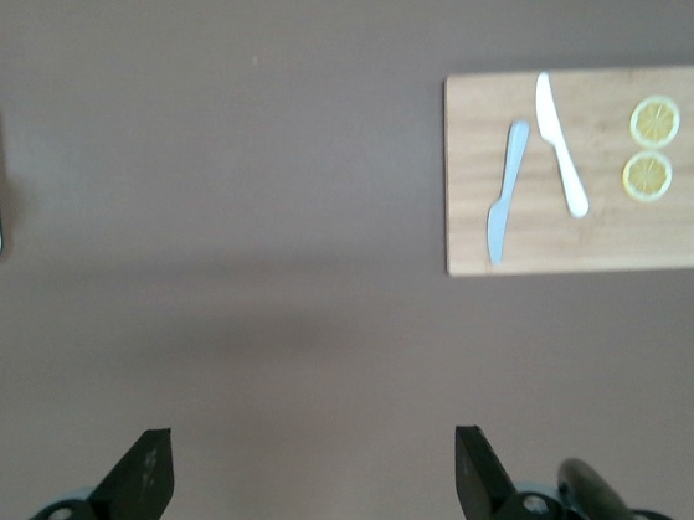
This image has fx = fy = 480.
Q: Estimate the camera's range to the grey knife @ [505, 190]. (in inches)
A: around 22.8 inches
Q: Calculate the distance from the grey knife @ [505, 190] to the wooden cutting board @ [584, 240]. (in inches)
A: around 4.6 inches
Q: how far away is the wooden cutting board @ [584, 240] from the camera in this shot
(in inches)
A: around 23.1 inches
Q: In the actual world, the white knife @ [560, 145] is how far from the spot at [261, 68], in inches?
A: around 14.6 inches
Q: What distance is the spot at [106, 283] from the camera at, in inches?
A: around 24.1 inches
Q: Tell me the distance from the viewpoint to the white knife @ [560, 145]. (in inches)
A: around 22.6 inches
